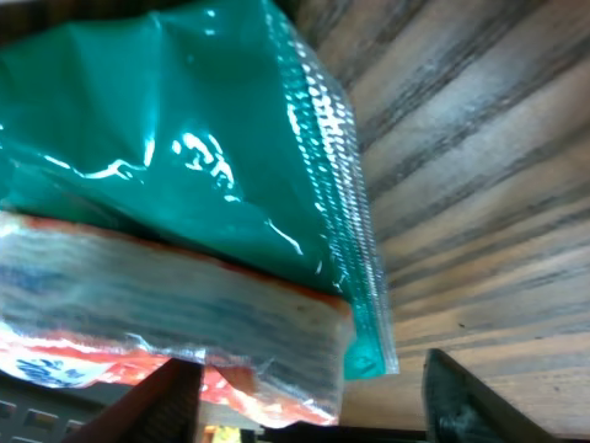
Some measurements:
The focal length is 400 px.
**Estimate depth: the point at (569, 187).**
About 2.1 in

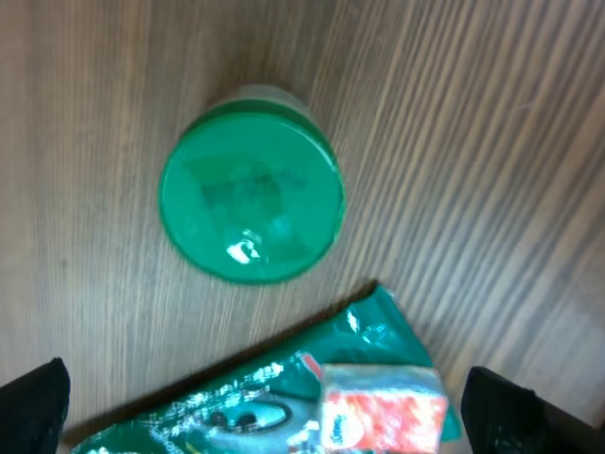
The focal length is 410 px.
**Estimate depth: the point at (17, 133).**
About 8.1 in

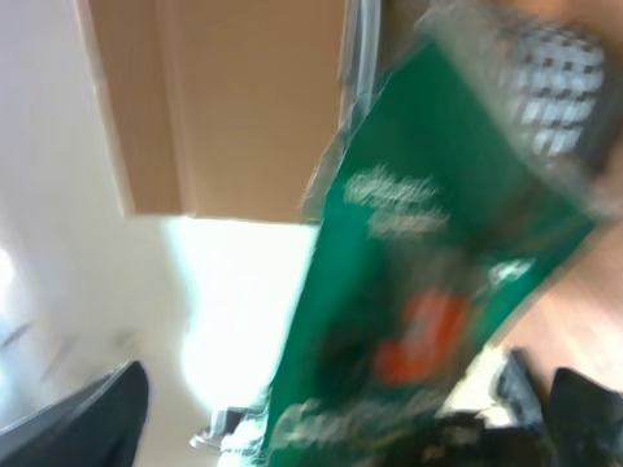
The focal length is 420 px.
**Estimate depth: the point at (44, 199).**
About 95.3 in

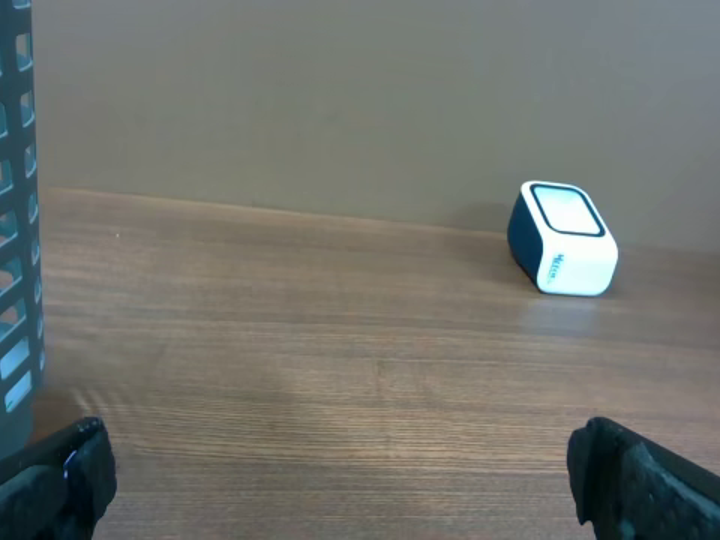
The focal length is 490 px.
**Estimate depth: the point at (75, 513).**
About 3.2 in

